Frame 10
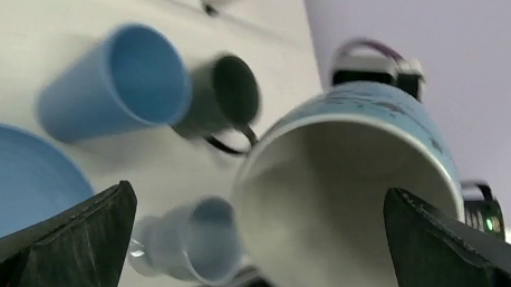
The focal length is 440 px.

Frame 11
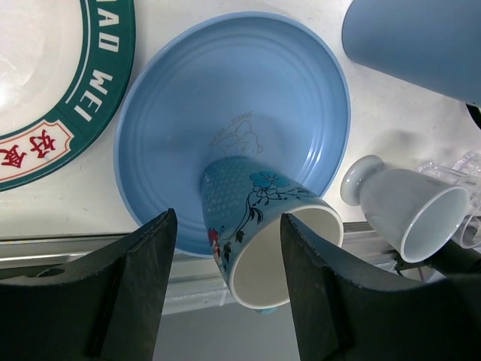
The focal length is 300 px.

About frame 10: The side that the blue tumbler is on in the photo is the left.
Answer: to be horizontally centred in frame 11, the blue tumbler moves left.
